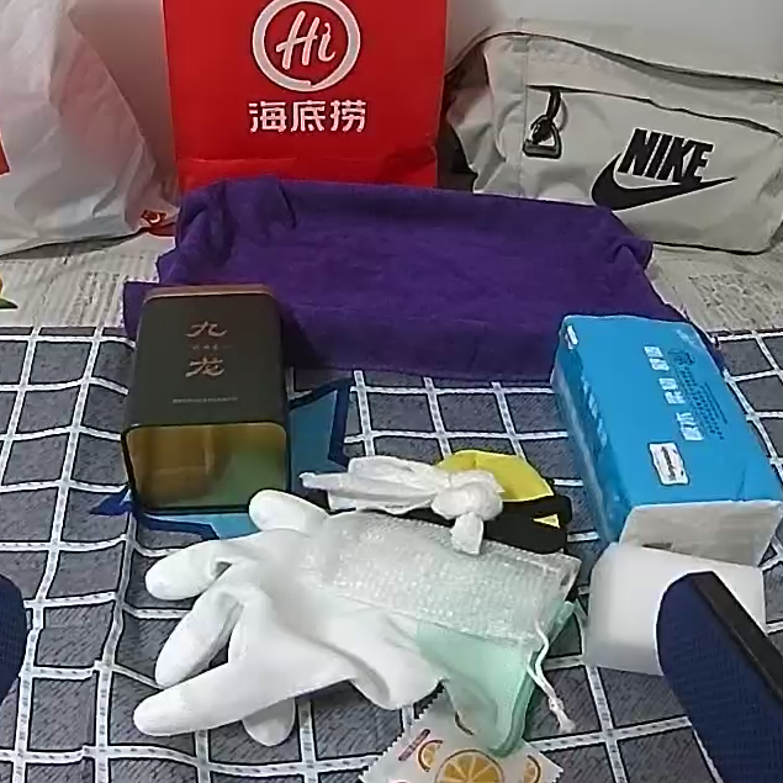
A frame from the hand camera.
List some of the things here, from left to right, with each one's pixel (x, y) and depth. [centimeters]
white glove: [259, 634]; 26.0 cm
purple towel: [426, 281]; 56.1 cm
green face mask: [490, 684]; 27.6 cm
white tissue roll: [628, 585]; 30.1 cm

